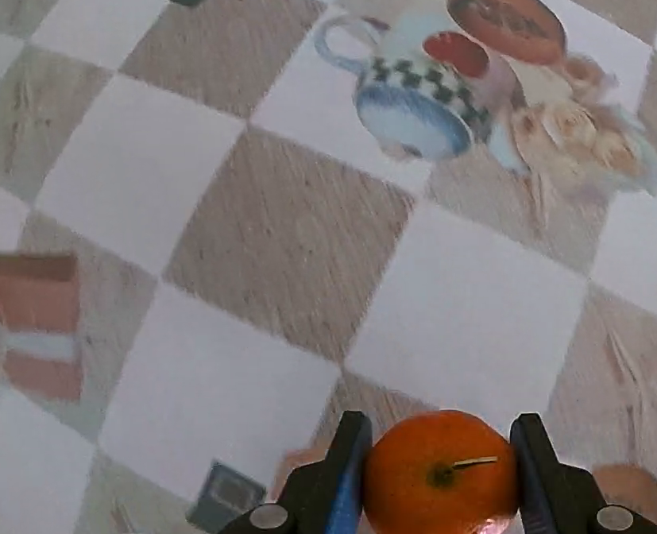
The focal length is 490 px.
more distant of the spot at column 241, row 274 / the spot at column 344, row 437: The spot at column 241, row 274.
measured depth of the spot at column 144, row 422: 14.9 centimeters.
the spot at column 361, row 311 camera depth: 15.5 centimeters.
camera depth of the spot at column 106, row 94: 17.6 centimeters.
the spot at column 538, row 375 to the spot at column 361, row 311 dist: 6.3 centimeters.
